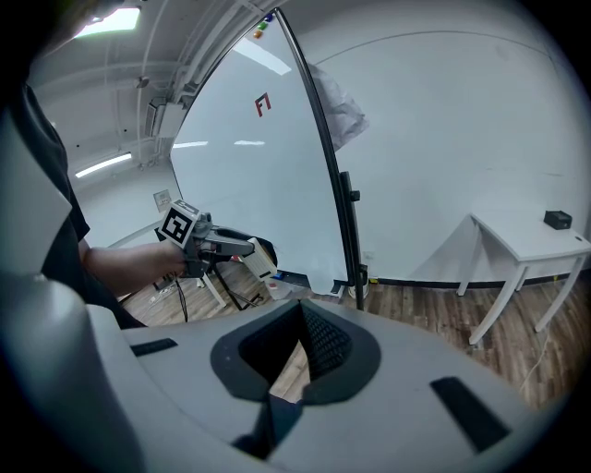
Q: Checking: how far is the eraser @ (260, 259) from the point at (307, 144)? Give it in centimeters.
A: 29.2 centimeters.
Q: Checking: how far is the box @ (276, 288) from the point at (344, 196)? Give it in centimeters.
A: 140.3 centimeters.
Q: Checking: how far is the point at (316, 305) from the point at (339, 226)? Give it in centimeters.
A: 27.9 centimeters.
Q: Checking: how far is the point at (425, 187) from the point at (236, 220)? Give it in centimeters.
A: 125.6 centimeters.
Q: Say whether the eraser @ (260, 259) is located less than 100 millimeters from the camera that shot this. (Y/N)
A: N.
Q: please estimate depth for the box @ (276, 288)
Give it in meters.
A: 1.467 meters.
